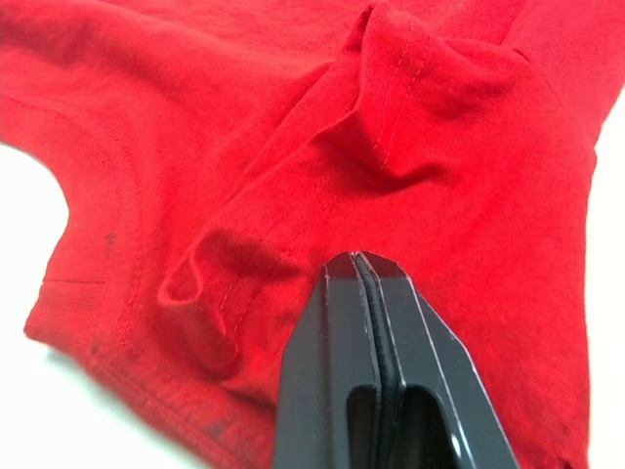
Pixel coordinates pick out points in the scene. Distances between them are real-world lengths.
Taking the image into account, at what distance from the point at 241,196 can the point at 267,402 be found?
0.05 m

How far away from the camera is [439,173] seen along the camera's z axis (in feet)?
0.34

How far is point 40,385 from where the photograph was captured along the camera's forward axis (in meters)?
0.09

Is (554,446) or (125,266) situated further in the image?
(125,266)

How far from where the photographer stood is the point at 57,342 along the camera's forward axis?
0.308ft

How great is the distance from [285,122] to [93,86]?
90mm

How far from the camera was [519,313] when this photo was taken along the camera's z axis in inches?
3.11

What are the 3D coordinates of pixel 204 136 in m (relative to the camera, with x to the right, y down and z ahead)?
(-0.035, -0.032, 0.124)

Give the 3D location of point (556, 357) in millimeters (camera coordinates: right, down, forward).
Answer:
(47, 23, 74)

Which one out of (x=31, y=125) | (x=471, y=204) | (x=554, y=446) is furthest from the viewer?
(x=31, y=125)

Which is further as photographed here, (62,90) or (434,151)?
(62,90)

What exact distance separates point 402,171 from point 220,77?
7.1 cm

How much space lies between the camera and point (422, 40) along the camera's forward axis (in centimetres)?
10.8

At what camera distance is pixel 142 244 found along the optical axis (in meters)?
0.10

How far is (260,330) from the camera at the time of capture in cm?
8.8

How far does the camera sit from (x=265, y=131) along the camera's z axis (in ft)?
0.38

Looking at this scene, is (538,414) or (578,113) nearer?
(538,414)

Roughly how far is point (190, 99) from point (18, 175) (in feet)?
0.25

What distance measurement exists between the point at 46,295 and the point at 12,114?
86mm

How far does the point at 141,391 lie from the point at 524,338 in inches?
3.27

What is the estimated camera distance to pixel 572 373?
7.3cm

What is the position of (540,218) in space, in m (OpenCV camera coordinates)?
(0.055, -0.004, 0.092)

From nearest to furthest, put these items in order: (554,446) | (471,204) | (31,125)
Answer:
(554,446)
(471,204)
(31,125)
